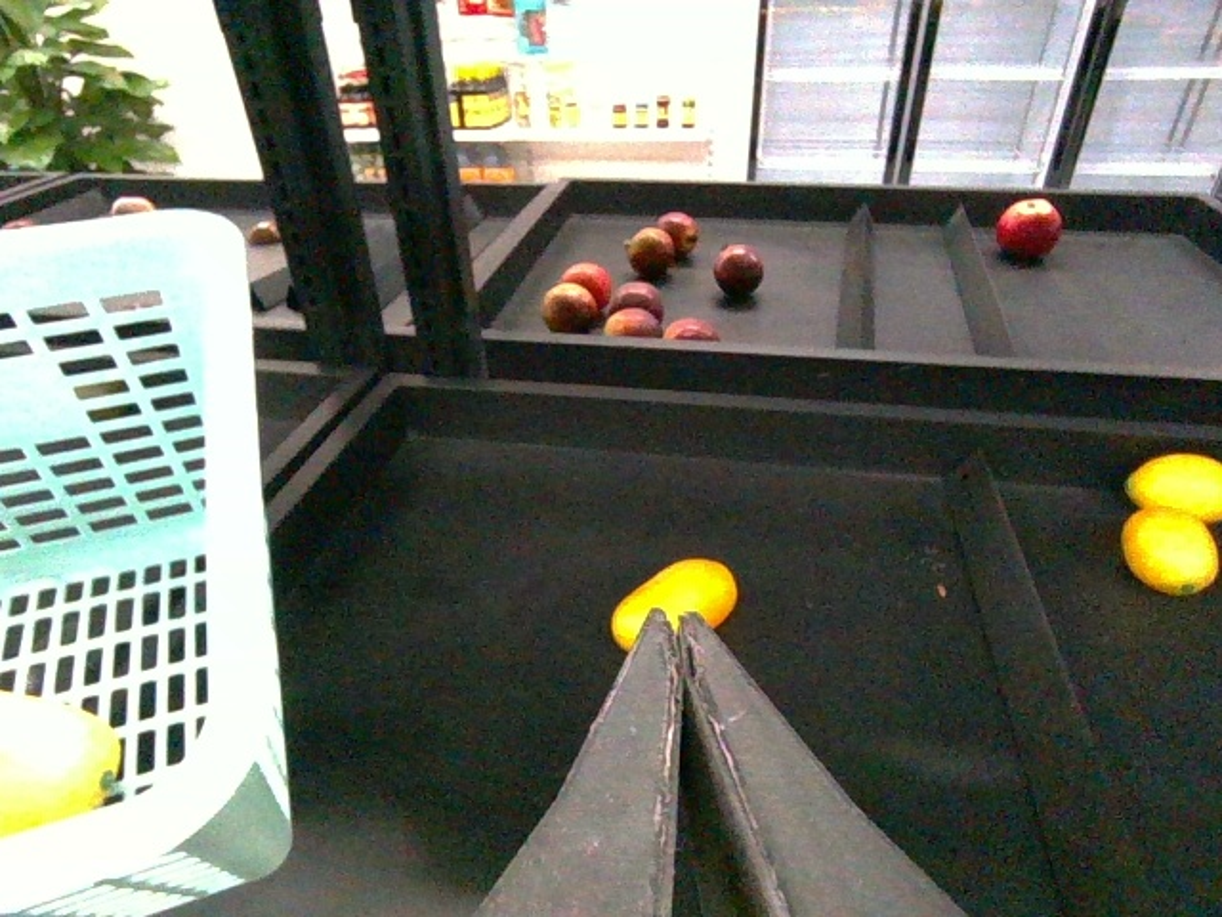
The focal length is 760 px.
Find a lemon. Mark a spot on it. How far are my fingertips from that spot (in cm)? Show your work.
Where the fingertips would meet: pixel (671, 638), depth ≈ 10.0 cm
Lemon: pixel (697, 583), depth ≈ 63.9 cm
Forward = object depth - fingertip depth = 63.9 - 10.0 = 53.9 cm
Right of the fingertips ≈ 6.4 cm
Down from the fingertips ≈ 7.5 cm
Distance = sqrt(forward^2 + right^2 + down^2) = sqrt(53.9^2 + 6.4^2 + 7.5^2) = 54.8 cm
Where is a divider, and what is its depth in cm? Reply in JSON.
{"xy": [982, 306], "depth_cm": 106.9}
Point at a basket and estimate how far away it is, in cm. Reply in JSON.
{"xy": [134, 581], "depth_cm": 45.0}
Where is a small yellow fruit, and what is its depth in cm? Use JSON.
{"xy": [1169, 545], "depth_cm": 64.3}
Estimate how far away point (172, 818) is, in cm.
18.7
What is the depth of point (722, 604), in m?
0.643
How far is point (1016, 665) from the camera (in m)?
0.582
